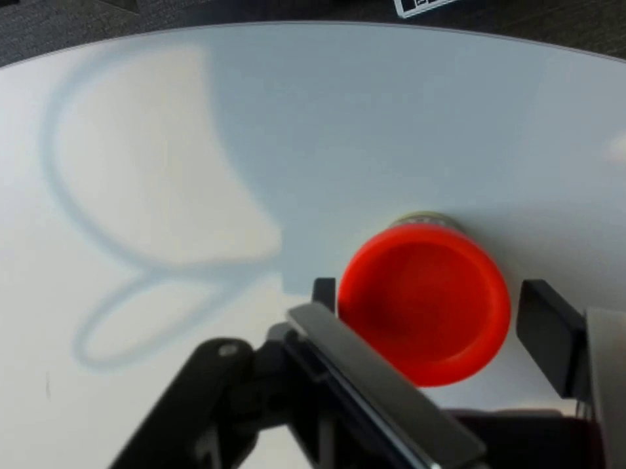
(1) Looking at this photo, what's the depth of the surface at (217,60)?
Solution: Roughly 19.5 cm.
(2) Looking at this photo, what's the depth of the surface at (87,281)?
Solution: Roughly 23.6 cm.
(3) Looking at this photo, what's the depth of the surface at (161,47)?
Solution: Roughly 19.8 cm.
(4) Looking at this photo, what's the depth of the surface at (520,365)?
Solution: Roughly 19.9 cm.
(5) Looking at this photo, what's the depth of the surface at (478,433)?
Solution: Roughly 8.0 cm.
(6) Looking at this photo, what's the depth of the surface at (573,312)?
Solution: Roughly 13.7 cm.
